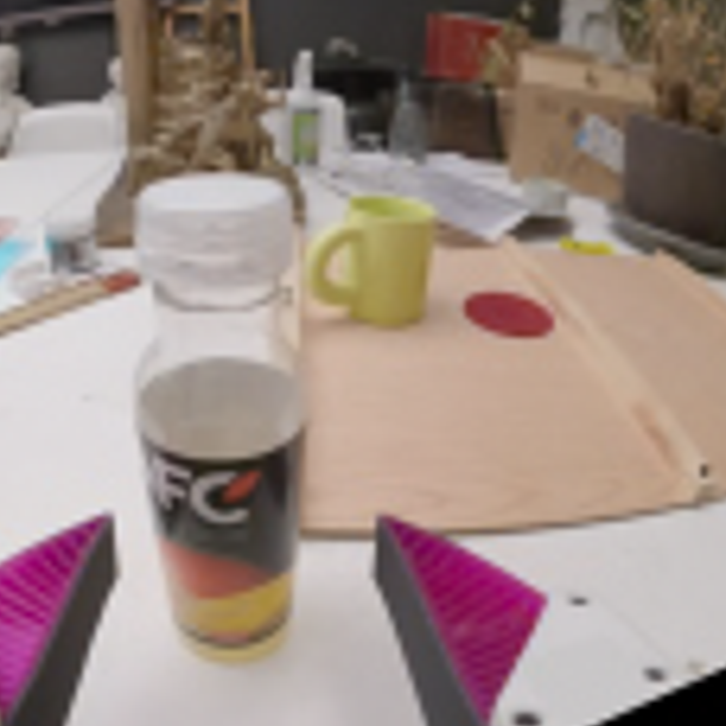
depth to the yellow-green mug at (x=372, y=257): 45 centimetres
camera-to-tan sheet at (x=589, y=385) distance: 43 centimetres
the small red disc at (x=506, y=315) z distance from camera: 52 centimetres
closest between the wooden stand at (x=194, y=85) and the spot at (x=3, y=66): the wooden stand at (x=194, y=85)
